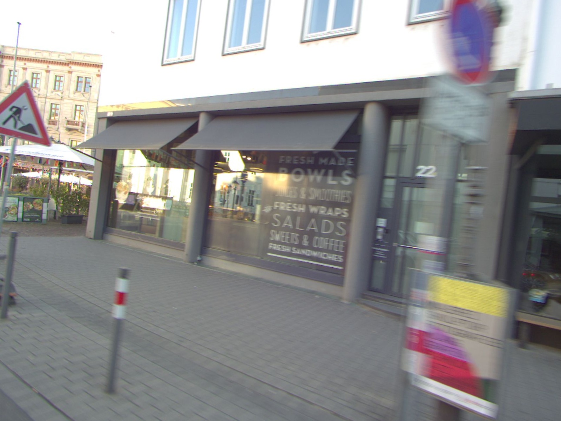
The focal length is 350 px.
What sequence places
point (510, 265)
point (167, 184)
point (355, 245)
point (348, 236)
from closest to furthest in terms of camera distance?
point (510, 265)
point (355, 245)
point (348, 236)
point (167, 184)

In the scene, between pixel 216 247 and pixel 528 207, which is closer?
pixel 528 207

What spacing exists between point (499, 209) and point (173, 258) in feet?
25.4

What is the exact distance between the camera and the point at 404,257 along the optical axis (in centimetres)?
682

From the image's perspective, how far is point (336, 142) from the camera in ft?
20.7

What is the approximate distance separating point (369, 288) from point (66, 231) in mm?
10624

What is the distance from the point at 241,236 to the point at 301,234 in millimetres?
1652

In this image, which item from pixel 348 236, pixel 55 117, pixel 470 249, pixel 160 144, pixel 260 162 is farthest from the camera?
pixel 55 117

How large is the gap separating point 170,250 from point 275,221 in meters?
3.55

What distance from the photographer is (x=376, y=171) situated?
269 inches

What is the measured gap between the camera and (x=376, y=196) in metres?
6.88

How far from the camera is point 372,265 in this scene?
709 centimetres

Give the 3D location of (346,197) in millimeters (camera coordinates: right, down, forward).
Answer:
(1411, -264, 7374)

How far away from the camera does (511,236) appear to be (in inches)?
214

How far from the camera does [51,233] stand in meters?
11.4

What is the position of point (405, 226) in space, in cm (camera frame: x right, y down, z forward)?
(249, 31, 690)

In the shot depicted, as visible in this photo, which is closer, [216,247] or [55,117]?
[216,247]

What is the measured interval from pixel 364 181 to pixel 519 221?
8.53ft

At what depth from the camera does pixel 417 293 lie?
666cm

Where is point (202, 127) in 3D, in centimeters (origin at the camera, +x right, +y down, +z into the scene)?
(-204, -209, 912)

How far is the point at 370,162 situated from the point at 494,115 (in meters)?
5.23

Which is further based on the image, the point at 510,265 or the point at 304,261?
the point at 304,261

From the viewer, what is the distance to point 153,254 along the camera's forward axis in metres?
9.98
